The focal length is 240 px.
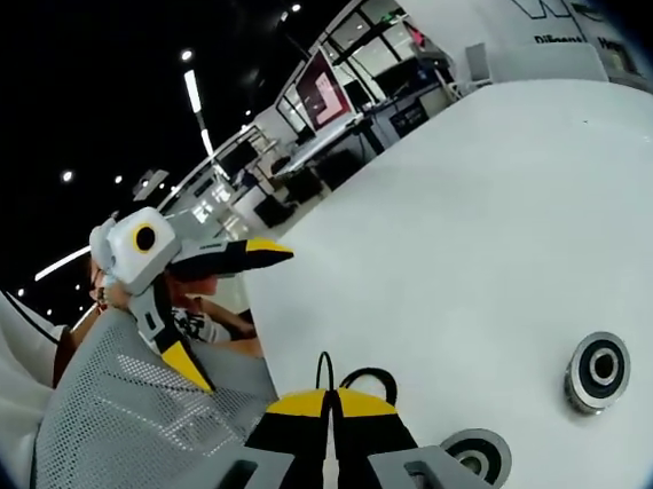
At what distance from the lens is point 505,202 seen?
19.6 centimetres

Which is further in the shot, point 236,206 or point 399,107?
point 236,206

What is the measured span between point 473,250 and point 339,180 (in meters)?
2.415

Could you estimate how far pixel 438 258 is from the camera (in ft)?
0.662

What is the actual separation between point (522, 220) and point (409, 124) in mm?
2098

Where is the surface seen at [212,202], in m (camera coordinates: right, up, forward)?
(-2.461, 0.967, 4.807)

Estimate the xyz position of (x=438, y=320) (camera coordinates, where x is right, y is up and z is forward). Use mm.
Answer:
(80, -53, 154)

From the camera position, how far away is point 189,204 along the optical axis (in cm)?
481.7

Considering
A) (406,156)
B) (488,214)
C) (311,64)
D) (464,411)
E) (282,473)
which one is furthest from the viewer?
(311,64)

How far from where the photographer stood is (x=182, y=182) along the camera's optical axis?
4.666 meters

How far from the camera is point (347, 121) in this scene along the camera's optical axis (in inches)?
23.77

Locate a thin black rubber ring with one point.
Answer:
(324,369)

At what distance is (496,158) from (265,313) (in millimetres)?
391

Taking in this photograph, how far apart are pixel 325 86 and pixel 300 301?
0.637 m

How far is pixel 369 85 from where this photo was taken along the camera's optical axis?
342.0 centimetres

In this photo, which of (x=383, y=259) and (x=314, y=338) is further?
(x=383, y=259)

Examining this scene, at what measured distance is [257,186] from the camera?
3.666 metres

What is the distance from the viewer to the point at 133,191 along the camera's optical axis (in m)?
3.499
